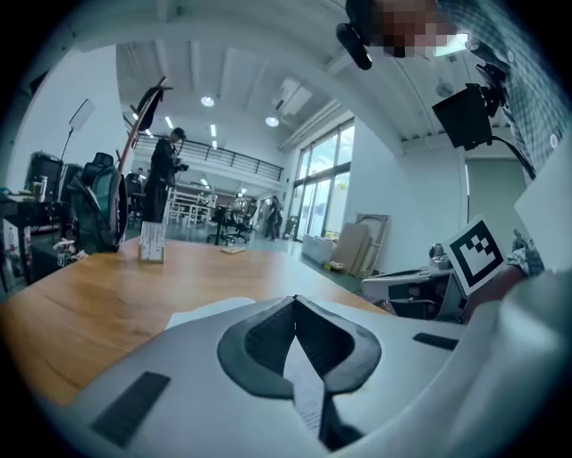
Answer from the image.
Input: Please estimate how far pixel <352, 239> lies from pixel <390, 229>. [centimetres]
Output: roughly 74.2 cm
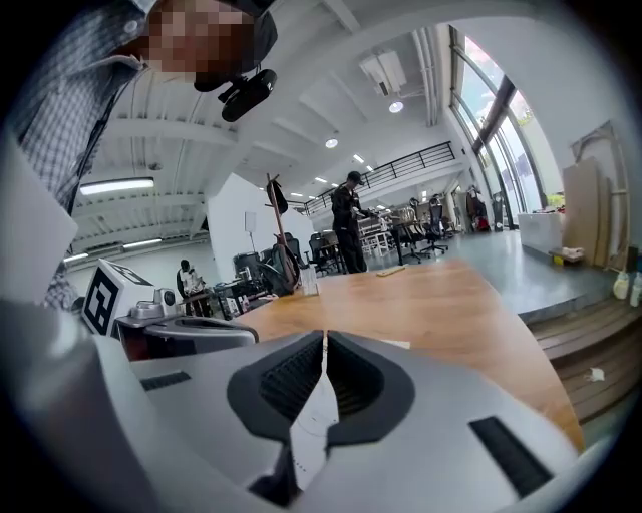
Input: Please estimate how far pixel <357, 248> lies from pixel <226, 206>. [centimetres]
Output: roughly 306.5 cm
